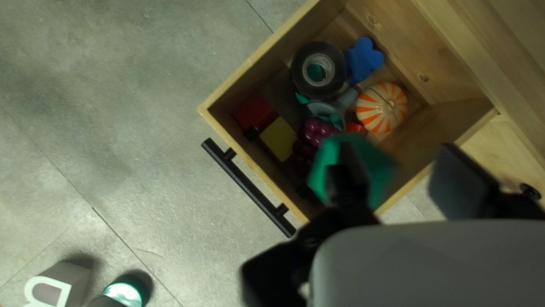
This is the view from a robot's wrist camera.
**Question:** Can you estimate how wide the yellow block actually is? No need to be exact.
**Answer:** Around 0.03 m.

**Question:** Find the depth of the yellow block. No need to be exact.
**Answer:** Around 0.34 m.

